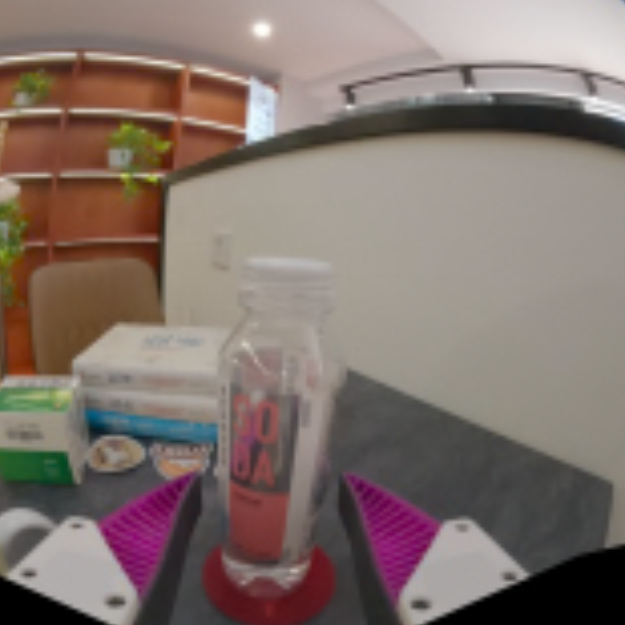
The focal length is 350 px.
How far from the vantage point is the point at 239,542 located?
14.4cm

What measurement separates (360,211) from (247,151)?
36.5 cm

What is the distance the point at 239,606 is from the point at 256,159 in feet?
2.65

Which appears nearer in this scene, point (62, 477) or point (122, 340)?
point (62, 477)

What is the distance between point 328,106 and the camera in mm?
2727

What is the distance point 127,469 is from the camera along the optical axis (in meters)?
0.27

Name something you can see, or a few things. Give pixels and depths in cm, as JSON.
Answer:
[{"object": "bottle", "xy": [276, 433], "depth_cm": 12.7}, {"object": "dark bench", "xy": [481, 461], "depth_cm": 34.3}]

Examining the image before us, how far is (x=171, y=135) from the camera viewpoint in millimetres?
2125

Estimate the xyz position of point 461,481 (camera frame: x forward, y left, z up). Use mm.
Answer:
(307, -159, -168)

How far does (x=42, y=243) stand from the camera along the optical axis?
1690mm

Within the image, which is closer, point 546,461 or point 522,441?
point 546,461

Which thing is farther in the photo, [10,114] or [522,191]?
[10,114]

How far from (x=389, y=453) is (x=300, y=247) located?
0.44 meters

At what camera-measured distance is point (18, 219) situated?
147.3 centimetres

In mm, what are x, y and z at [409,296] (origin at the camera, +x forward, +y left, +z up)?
(507, -143, 25)

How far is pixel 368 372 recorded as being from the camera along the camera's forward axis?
1.870 ft

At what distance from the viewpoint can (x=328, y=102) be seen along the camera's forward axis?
2718 millimetres

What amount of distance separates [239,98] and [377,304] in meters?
2.67
